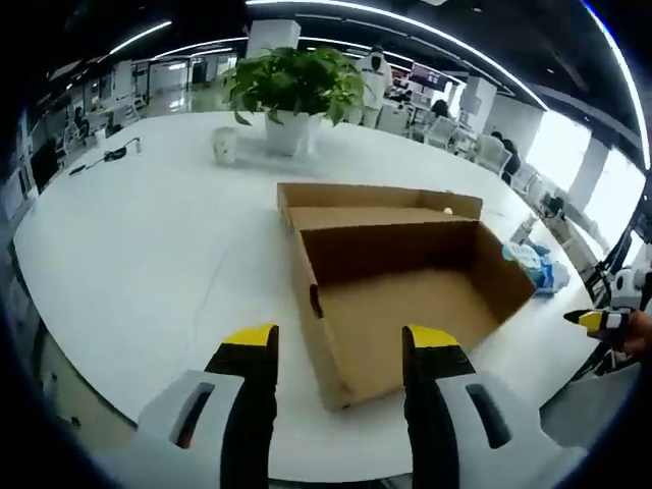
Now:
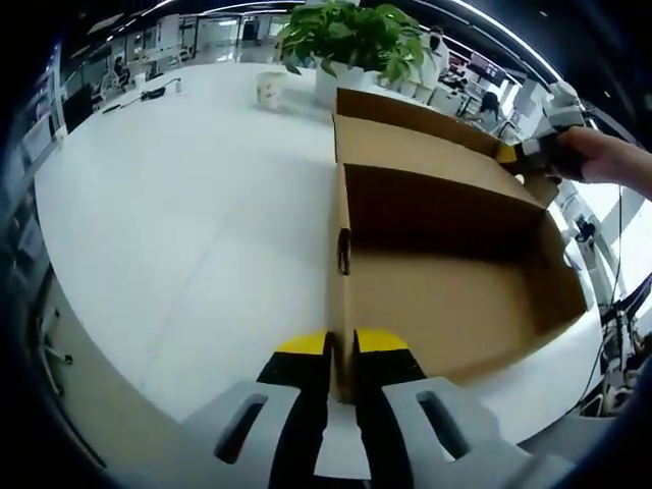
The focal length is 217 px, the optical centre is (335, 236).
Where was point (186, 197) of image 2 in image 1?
[169, 266]
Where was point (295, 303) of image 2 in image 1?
[283, 345]
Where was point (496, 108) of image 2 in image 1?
[445, 111]
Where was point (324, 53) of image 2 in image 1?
[270, 103]
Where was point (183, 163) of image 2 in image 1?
[158, 232]
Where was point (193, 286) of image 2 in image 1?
[194, 346]
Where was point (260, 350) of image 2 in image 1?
hidden
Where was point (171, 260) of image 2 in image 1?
[169, 326]
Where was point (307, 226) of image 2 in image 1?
[279, 279]
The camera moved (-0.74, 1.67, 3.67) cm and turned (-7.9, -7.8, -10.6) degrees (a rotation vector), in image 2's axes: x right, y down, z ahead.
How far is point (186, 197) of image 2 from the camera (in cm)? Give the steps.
Same point in image 1: (169, 266)
Lens distortion: too large to triangulate
Depth ~ 21.9 cm
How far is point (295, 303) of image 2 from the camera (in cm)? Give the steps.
Same point in image 1: (283, 345)
Lens distortion: too large to triangulate
Depth ~ 17.8 cm
